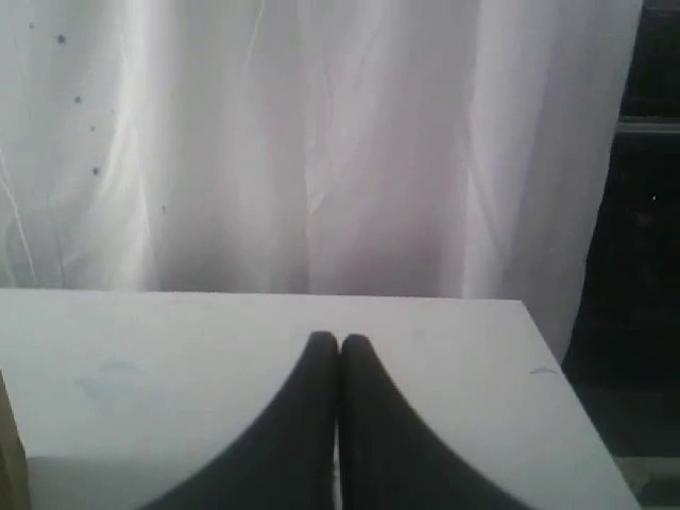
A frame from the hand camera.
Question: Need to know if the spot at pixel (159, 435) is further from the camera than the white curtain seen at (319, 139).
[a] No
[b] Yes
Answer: [a] No

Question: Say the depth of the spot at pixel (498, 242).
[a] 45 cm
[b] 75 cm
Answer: [b] 75 cm

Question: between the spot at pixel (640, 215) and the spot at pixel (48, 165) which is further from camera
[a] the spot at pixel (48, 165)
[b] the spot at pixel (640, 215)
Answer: [b] the spot at pixel (640, 215)

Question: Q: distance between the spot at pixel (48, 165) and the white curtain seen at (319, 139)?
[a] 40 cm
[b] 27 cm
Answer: [a] 40 cm

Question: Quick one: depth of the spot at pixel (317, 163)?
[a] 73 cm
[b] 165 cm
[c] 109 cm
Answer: [a] 73 cm

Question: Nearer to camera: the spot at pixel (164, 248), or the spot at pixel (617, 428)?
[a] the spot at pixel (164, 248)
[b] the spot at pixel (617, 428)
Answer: [a] the spot at pixel (164, 248)

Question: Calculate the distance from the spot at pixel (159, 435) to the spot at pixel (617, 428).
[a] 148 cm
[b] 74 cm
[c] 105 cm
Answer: [a] 148 cm

